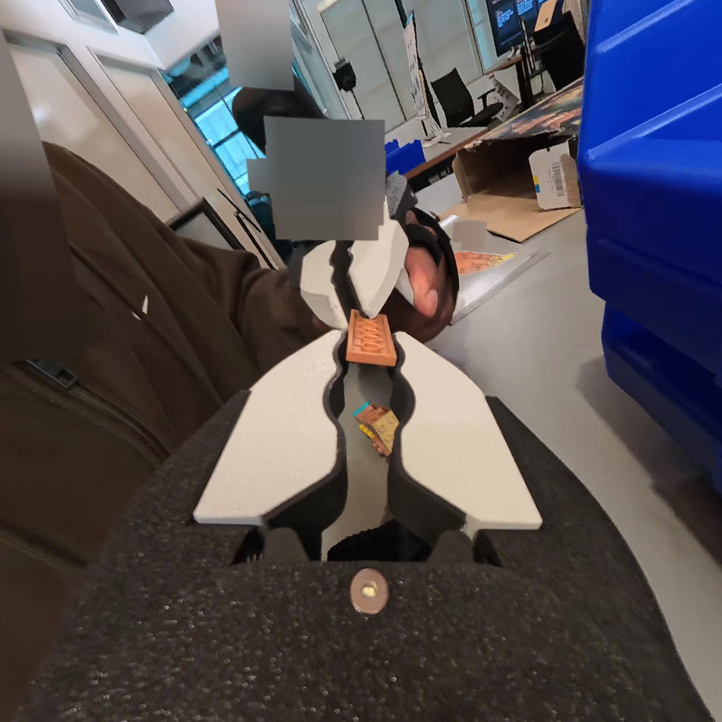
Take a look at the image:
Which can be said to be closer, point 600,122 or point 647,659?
point 647,659

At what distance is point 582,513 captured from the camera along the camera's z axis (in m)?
0.065

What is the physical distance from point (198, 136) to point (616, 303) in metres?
4.760

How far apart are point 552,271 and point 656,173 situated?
0.771ft

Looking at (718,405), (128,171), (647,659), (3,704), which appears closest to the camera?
(647,659)

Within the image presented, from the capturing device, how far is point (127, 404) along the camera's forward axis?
22.5 cm

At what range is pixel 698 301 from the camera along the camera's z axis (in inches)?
3.29

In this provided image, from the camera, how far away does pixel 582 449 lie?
16.5 cm

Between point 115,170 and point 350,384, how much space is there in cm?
315.7

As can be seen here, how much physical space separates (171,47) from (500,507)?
5.095 m

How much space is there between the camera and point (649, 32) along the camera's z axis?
0.091 m

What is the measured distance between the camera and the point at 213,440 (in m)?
0.080

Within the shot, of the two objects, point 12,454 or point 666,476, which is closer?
point 666,476

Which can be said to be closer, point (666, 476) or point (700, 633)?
point (700, 633)

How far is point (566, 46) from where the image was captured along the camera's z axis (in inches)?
66.09

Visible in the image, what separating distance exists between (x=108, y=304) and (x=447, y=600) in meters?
0.291

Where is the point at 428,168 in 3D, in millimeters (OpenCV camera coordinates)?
(352, -988, 1700)

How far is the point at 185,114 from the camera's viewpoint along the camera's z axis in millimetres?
3633

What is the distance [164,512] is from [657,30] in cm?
17.4

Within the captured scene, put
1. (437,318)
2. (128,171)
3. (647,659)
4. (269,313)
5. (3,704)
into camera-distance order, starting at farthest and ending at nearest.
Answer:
(128,171) → (269,313) → (437,318) → (3,704) → (647,659)

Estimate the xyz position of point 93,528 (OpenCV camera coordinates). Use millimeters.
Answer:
(-144, 91, 185)

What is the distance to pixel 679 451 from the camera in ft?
0.474

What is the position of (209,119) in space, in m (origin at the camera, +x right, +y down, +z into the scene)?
(-1.951, -3.119, 4.370)
